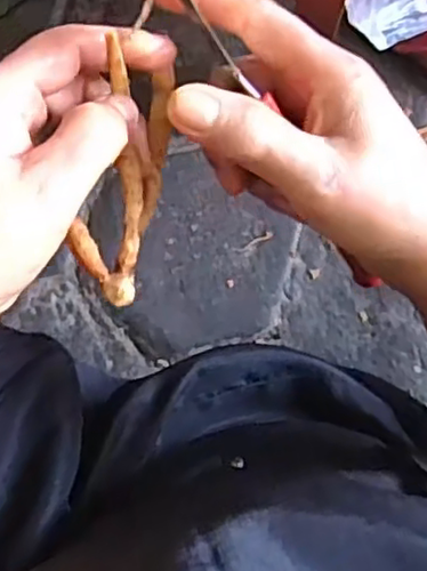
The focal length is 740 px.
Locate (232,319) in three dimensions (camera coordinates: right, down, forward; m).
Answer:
(0.017, 0.028, 0.713)

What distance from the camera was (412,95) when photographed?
28.83 inches

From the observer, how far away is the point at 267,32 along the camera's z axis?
0.872 feet

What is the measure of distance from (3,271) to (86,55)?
0.088 m

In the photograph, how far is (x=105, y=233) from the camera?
0.718 meters

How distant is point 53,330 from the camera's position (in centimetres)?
71.7

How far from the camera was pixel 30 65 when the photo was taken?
248mm

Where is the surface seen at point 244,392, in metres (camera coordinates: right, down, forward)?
(0.018, 0.061, 0.457)

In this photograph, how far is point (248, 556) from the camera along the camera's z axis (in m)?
0.221

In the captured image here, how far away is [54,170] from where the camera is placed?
9.40 inches

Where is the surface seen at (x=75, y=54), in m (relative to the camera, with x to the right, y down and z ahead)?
(-0.050, -0.084, 0.260)

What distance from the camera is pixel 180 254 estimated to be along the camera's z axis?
0.718 m

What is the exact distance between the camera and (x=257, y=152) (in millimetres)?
253
